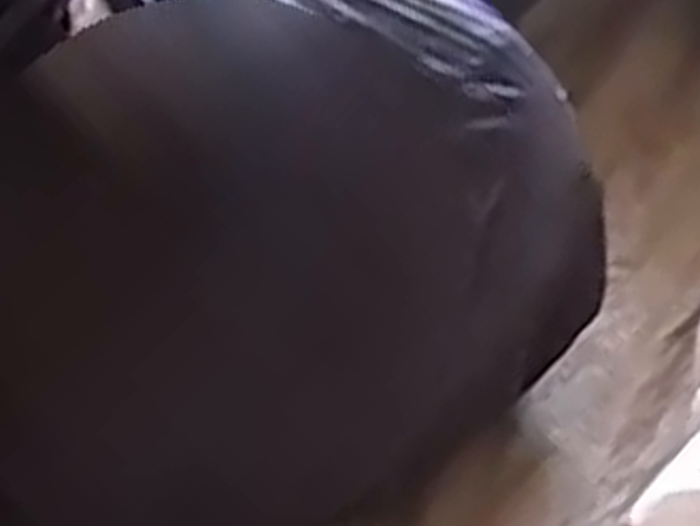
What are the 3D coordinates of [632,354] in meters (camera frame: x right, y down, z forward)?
(0.194, 0.062, 1.057)

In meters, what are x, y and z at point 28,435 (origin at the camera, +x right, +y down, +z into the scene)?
(-0.193, 0.107, 0.988)

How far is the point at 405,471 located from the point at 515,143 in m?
0.210

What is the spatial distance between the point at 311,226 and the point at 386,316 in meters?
0.069

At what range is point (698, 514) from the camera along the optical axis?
2.874 feet

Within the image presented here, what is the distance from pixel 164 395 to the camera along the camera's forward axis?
0.972 m

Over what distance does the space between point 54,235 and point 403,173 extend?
21.0 centimetres

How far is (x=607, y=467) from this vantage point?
997mm

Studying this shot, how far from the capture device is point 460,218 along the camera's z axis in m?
0.920

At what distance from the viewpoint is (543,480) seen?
1001mm

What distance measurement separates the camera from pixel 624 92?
1.194 metres

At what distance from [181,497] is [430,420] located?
15.9 cm

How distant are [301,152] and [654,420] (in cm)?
29.1

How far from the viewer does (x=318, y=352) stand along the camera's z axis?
95.0 cm

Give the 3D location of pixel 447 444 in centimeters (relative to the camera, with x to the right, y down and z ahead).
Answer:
(6.0, 11.1, 95.4)

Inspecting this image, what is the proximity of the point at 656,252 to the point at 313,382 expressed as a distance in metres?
0.301

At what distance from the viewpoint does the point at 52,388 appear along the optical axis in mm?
982

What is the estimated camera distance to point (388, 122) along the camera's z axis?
0.932 m
